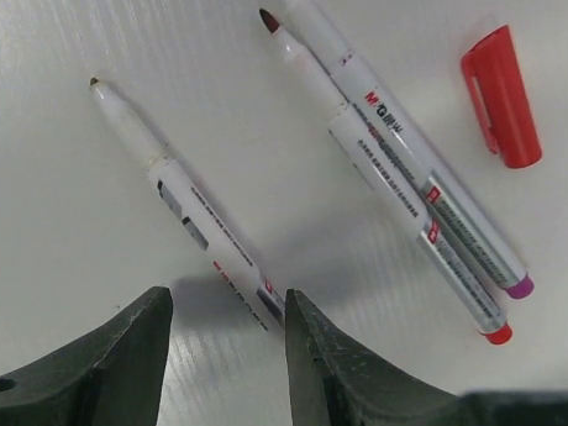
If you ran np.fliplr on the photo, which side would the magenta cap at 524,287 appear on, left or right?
Left

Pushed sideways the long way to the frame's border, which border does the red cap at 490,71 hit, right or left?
Left

